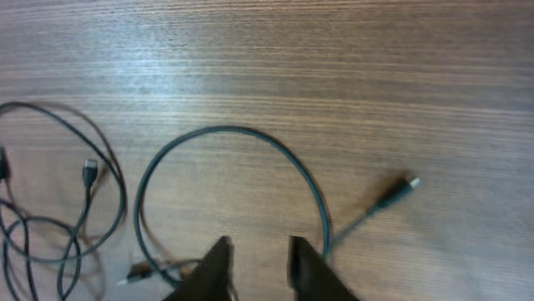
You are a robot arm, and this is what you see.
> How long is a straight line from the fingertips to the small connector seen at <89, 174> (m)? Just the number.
0.188
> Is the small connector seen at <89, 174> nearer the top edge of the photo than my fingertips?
yes
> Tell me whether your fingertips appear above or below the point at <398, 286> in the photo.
above
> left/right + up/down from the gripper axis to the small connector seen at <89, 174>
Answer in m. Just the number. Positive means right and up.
-0.142, -0.037
